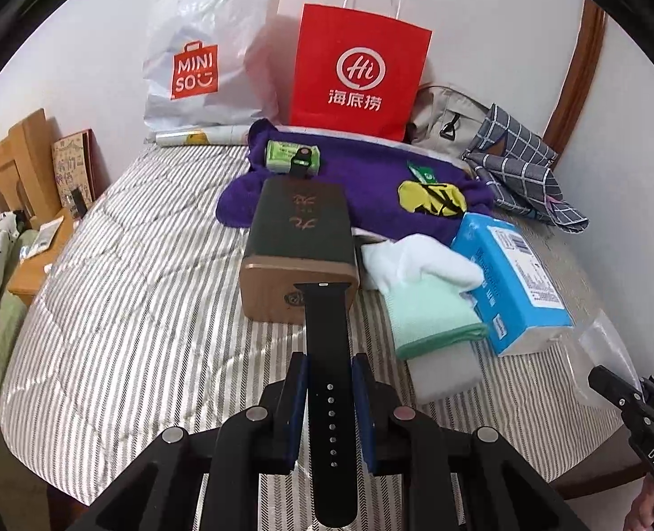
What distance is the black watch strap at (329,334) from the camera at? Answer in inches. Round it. 5 inches.
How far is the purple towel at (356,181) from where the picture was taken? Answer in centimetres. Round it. 39 centimetres.
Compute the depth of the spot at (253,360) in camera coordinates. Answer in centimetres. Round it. 19 centimetres.
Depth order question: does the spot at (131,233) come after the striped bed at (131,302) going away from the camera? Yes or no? Yes.
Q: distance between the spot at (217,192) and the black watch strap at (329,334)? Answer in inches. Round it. 11 inches.
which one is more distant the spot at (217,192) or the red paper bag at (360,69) The red paper bag at (360,69).
